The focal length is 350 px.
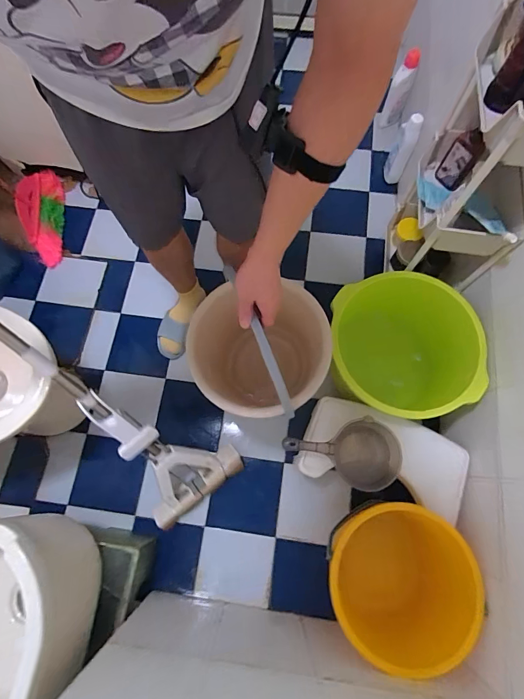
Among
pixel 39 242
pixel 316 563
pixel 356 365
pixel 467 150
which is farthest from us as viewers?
pixel 39 242

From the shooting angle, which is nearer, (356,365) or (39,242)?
(356,365)

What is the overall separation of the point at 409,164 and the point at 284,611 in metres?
1.449

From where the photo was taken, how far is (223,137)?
54.4 centimetres

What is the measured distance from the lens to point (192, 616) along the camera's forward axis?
0.937 m

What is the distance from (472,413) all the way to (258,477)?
60.9cm

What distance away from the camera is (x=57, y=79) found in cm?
39.7

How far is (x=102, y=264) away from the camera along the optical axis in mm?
1286

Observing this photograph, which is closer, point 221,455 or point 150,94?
point 150,94

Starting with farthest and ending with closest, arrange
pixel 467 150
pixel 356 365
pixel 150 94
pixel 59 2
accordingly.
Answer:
pixel 356 365
pixel 467 150
pixel 150 94
pixel 59 2

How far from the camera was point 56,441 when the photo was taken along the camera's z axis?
42.82 inches

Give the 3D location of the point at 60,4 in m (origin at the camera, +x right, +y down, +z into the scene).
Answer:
(-0.122, -0.208, 0.211)

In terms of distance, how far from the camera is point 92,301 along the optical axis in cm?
125.0

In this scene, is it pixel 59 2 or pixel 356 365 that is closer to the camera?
pixel 59 2

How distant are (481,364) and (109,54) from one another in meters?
0.932

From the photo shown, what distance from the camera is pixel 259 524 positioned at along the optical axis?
1006 millimetres

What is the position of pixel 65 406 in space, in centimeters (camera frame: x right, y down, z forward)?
(-62.7, 18.3, 111.8)

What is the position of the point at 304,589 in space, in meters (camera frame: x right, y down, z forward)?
(0.116, 0.647, 0.945)

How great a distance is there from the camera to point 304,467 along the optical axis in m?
0.878

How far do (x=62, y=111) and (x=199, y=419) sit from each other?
838 millimetres

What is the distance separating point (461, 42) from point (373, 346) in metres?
0.834

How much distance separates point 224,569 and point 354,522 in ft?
1.319

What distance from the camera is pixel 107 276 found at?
50.17 inches
